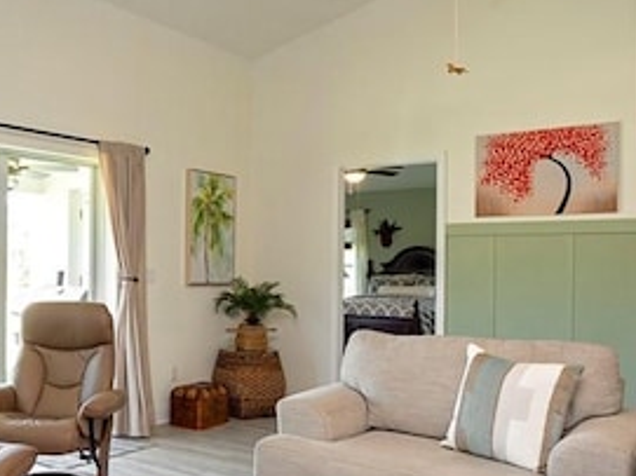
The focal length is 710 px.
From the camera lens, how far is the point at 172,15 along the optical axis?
5.54m

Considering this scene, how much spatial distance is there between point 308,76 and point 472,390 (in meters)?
3.93

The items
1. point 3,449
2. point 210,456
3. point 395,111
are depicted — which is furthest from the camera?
point 395,111

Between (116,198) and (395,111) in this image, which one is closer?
(116,198)

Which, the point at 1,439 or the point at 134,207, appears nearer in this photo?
the point at 1,439

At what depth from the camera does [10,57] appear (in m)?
4.37

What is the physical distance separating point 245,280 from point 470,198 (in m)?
2.07

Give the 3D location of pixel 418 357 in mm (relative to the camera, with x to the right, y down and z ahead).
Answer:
(453, 581, 3614)

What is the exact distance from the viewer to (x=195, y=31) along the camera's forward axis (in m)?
5.93

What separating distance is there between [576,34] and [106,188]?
345 centimetres

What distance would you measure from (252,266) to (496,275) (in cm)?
217

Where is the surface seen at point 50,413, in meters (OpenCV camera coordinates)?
(-1.52, 1.01, 3.81)

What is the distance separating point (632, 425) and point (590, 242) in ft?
8.07

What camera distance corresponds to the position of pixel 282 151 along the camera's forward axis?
6.60 meters

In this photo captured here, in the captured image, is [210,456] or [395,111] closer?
[210,456]

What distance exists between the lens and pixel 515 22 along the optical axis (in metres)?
5.69

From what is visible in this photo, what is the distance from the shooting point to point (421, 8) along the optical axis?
236 inches

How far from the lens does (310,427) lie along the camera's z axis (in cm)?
326

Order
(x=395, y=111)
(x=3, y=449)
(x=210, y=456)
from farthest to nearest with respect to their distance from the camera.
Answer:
(x=395, y=111), (x=210, y=456), (x=3, y=449)

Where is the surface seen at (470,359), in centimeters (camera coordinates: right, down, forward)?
(65, 55, 343)

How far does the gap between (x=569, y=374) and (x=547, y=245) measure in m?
2.46

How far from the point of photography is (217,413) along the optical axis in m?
5.66

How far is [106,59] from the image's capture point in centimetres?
515
